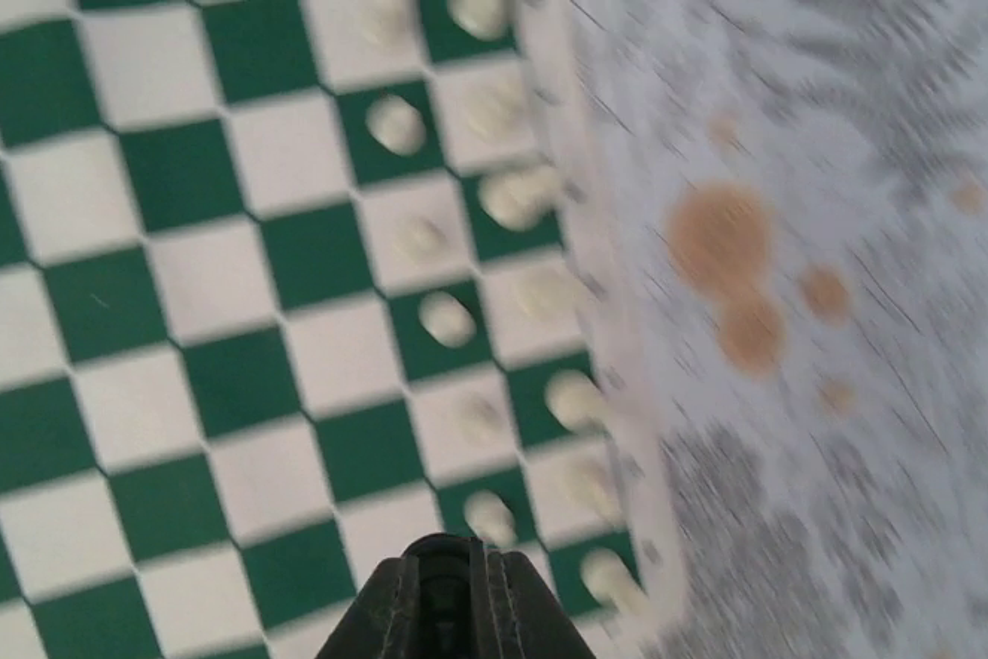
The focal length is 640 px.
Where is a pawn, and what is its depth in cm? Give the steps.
Location: (522, 190)
Opposite edges: (516, 168), (528, 228)
Apparent size = sqrt((528 - 516)^2 + (228 - 168)^2) = 61 px
True size ≈ 2.2 cm
Depth = focal length * true size / apparent size = 640 * 2.2 / 61 = 23.1 cm
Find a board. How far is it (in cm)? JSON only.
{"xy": [140, 443], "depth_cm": 22.4}
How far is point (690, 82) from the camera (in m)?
0.251
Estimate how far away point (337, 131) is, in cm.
22.7
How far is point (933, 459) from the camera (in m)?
0.286
